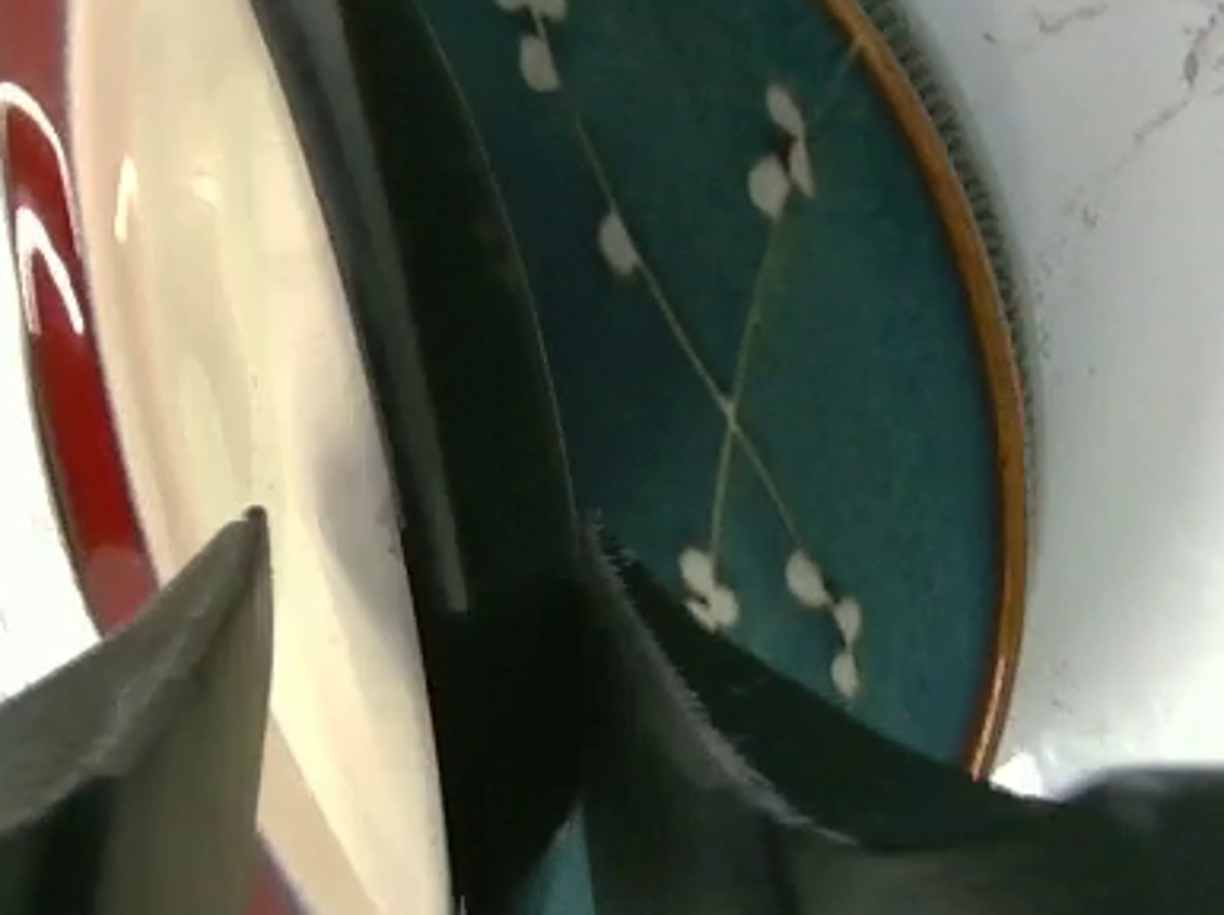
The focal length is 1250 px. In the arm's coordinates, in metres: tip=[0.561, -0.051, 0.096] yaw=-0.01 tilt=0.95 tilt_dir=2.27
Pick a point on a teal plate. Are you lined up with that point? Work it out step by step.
Teal plate: at (710, 103)
Going straight down, the gripper lands at: (734, 431)
Error right in the picture ≈ 0.014 m
Error up in the picture ≈ 0.053 m
Picture right, in the arm's axes = (cos(yaw), sin(yaw)) = (cos(-0.01), sin(-0.01)) = (1.000, -0.010)
Picture up, in the arm's axes = (-sin(yaw), cos(yaw)) = (0.010, 1.000)
Move = error right × picture right + error up × picture up = 0.014 × (1.000, -0.010) + 0.053 × (0.010, 1.000) = (0.015, 0.053) m
New position = tip + move = (0.561, -0.051) + (0.015, 0.053) = (0.576, 0.002) m
Distance to move = √(0.015² + 0.053²) = 0.055 m
Lined up (within 0.02 m)? 0.055 ≥ 0.02, so no
